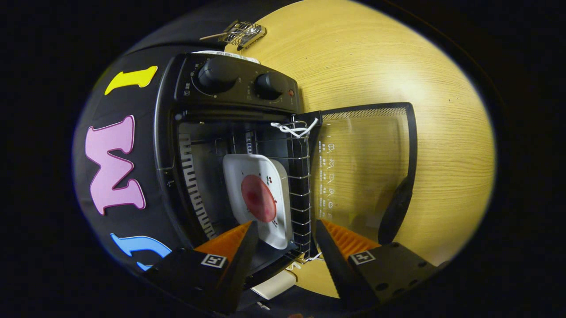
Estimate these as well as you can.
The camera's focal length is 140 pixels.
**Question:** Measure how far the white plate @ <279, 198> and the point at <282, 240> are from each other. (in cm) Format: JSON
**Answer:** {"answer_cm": 7.3}

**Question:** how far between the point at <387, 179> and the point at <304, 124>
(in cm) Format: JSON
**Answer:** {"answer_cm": 13.4}

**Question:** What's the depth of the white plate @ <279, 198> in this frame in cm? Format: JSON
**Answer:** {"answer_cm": 17.2}

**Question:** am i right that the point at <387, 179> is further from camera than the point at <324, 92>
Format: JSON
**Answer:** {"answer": false}

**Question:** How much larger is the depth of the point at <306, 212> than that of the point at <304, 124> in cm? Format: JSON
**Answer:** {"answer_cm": 3.5}

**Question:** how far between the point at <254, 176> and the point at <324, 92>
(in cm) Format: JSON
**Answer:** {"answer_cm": 17.4}

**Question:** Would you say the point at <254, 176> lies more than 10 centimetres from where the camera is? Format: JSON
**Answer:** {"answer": true}

